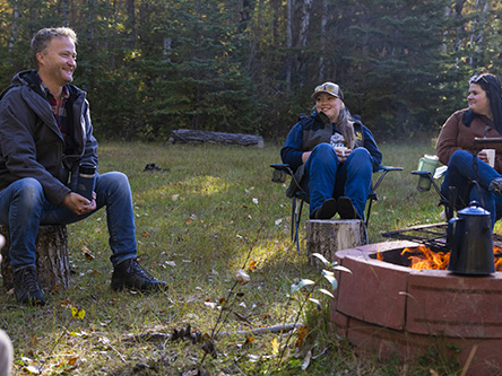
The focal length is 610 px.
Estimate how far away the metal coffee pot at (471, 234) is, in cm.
254.5
